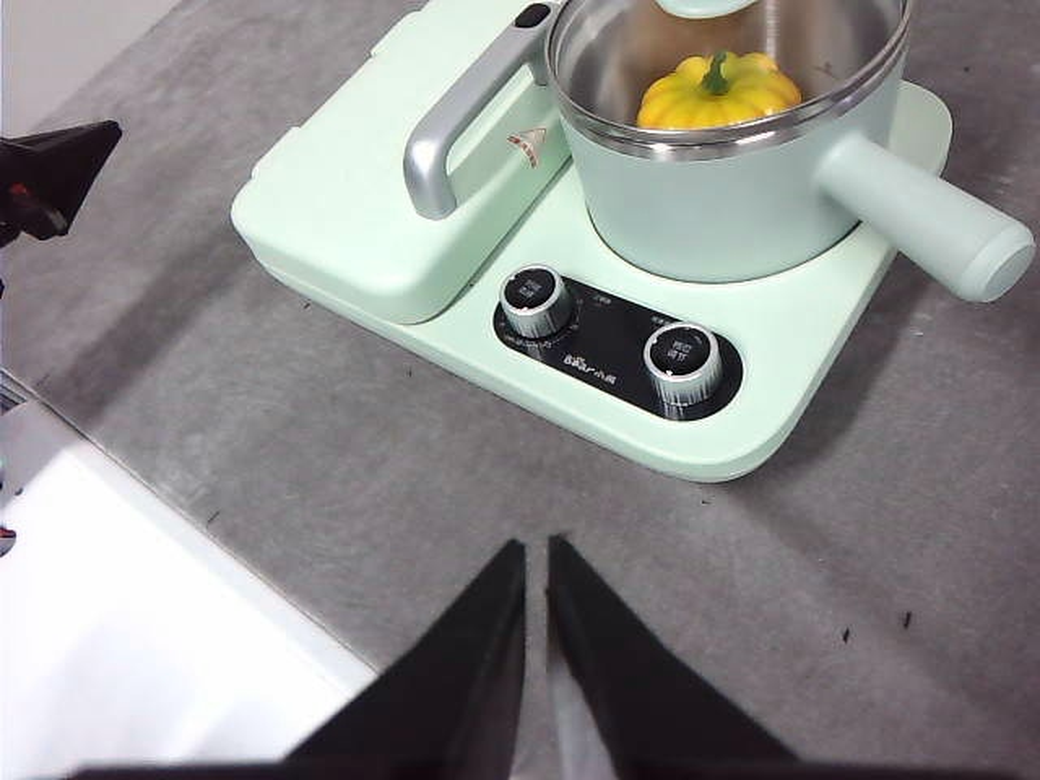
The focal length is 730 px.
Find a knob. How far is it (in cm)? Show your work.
Location: (680, 356)
Opposite edges: (672, 326), (697, 401)
Size in pixels = sqrt((697 - 672)**2 + (401 - 326)**2) = 79 px
True size ~ 3.6 cm
Depth = focal length * true size / size in pixels = 730 * 3.6 / 79 = 33.3 cm
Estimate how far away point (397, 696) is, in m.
0.076
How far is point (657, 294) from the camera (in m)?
0.368
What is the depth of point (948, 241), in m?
0.266
